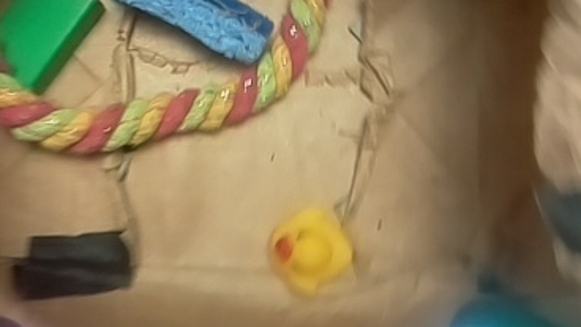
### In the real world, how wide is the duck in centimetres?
3.3

